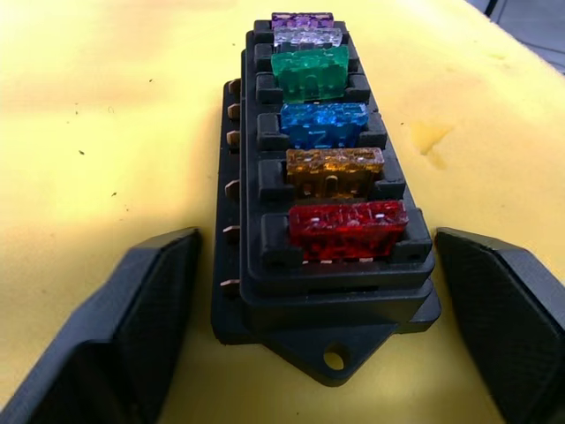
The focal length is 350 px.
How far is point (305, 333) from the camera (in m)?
0.078
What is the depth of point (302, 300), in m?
0.072
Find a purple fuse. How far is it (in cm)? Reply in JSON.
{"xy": [279, 18], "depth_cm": 12.0}
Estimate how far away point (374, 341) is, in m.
0.078
